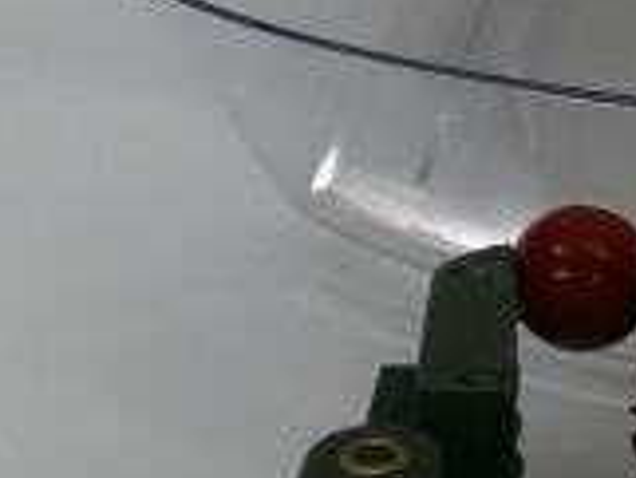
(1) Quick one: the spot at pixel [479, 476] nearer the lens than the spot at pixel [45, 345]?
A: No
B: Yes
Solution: B
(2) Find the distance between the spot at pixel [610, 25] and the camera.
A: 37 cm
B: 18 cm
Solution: B
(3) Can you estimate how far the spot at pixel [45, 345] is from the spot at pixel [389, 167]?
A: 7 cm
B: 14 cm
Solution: A
